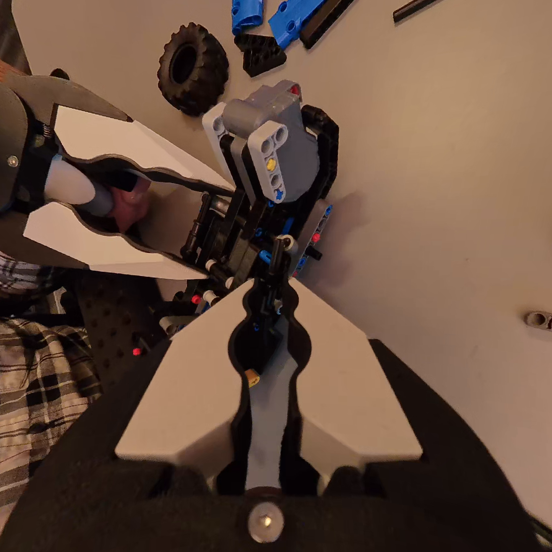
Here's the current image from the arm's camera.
(1) Looking at this photo, is the surface at (x=249, y=271) farther from the camera than the surface at (x=9, y=526)? Reply YES or NO.
Solution: YES
(2) depth of the surface at (x=278, y=18)
Solution: Maybe 225 mm.
(3) Estimate the camera's range to the chassis at pixel (x=240, y=228).
Solution: 167 mm, roughly.
(4) Work out how far the surface at (x=60, y=549) is from the camera's viewpoint.
Solution: It's roughly 43 mm from the lens.
(5) Tell me the distance from the viewpoint to the surface at (x=41, y=143).
Solution: Somewhere near 173 mm.
(6) More than 80 mm between the camera and the surface at (x=276, y=443)? Reply YES or NO.
Solution: YES
(7) How much distance separates the camera from the surface at (x=67, y=384)?
Solution: 276 mm from the camera.
(8) If you measured straight from the surface at (x=278, y=18) to the chassis at pixel (x=240, y=228) with a ruler, what would you get?
Solution: My estimate is 156 mm.
